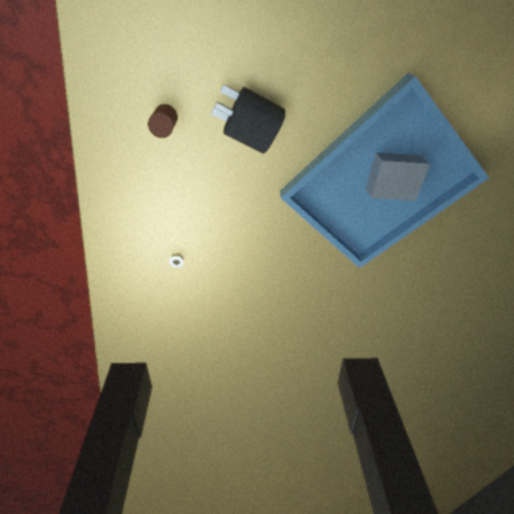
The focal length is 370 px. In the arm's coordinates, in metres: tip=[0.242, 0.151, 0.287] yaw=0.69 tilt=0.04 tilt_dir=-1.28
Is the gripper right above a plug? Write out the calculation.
Plug: pixel (250, 118)
Where the gripper would land: (244, 127)
Error right in the image: about 0.006 m
Error up in the image: about 0.008 m
Image right, in the arm's axes = (cos(yaw), sin(yaw)) = (cos(0.69), sin(0.69)) = (0.771, 0.637)
Image up, in the arm's axes = (-sin(yaw), cos(yaw)) = (-0.637, 0.771)
Move = error right * image right + error up * image up = 0.006 * (0.771, 0.637) + 0.008 * (-0.637, 0.771) = (0.000, 0.010) m
Target = tip + move = (0.242, 0.151) + (0.000, 0.010) = (0.242, 0.161) m
Distance to move = sqrt(0.000^2 + 0.010^2) = 0.010 m
Lined up (within 0.02 m)? 0.010 < 0.02, so yes
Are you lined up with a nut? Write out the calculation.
Nut: pixel (177, 263)
Where the gripper would land: (244, 127)
Error right in the image: about -0.088 m
Error up in the image: about -0.182 m
Image right, in the arm's axes = (cos(yaw), sin(yaw)) = (cos(0.69), sin(0.69)) = (0.771, 0.637)
Image up, in the arm's axes = (-sin(yaw), cos(yaw)) = (-0.637, 0.771)
Move = error right * image right + error up * image up = -0.088 * (0.771, 0.637) + (-0.182) * (-0.637, 0.771) = (0.048, -0.196) m
Target = tip + move = (0.242, 0.151) + (0.048, -0.196) = (0.290, -0.045) m
Distance to move = sqrt(0.048^2 + (-0.196)^2) = 0.202 m
Lined up (within 0.02 m)? 0.202 >= 0.02, so no
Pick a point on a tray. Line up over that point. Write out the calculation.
Tray: pixel (351, 162)
Where the gripper would land: (244, 127)
Error right in the image: about 0.112 m
Error up in the image: about -0.048 m
Image right, in the arm's axes = (cos(yaw), sin(yaw)) = (cos(0.69), sin(0.69)) = (0.771, 0.637)
Image up, in the arm's axes = (-sin(yaw), cos(yaw)) = (-0.637, 0.771)
Move = error right * image right + error up * image up = 0.112 * (0.771, 0.637) + (-0.048) * (-0.637, 0.771) = (0.117, 0.034) m
Target = tip + move = (0.242, 0.151) + (0.117, 0.034) = (0.359, 0.185) m
Distance to move = sqrt(0.117^2 + 0.034^2) = 0.122 m
Already lined up (within 0.02 m)? 0.122 >= 0.02, so no
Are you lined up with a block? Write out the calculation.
Block: pixel (396, 176)
Where the gripper would land: (244, 127)
Error right in the image: about 0.154 m
Error up in the image: about -0.053 m
Image right, in the arm's axes = (cos(yaw), sin(yaw)) = (cos(0.69), sin(0.69)) = (0.771, 0.637)
Image up, in the arm's axes = (-sin(yaw), cos(yaw)) = (-0.637, 0.771)
Move = error right * image right + error up * image up = 0.154 * (0.771, 0.637) + (-0.053) * (-0.637, 0.771) = (0.152, 0.057) m
Target = tip + move = (0.242, 0.151) + (0.152, 0.057) = (0.394, 0.208) m
Distance to move = sqrt(0.152^2 + 0.057^2) = 0.162 m
Lined up (within 0.02 m)? 0.162 >= 0.02, so no
